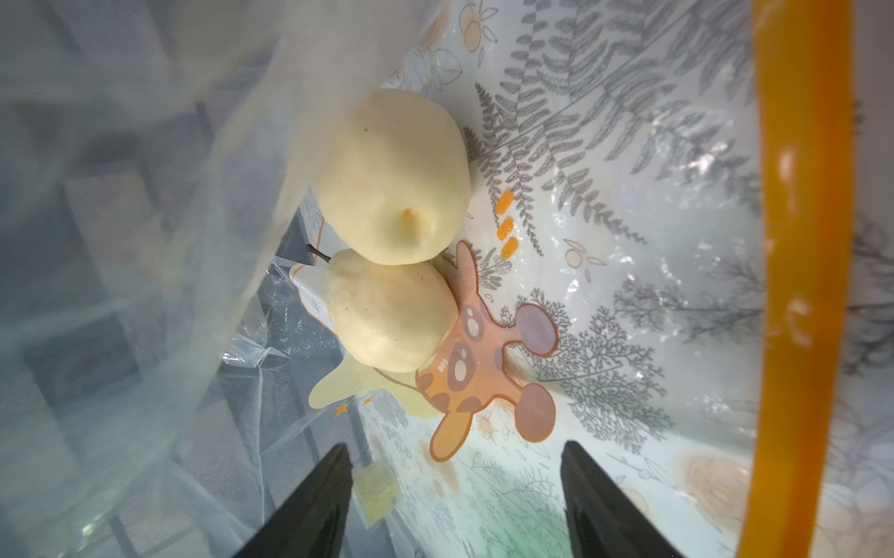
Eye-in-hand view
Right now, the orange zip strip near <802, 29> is 128 millimeters from the gripper tips.
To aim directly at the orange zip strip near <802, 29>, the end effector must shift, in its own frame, up.
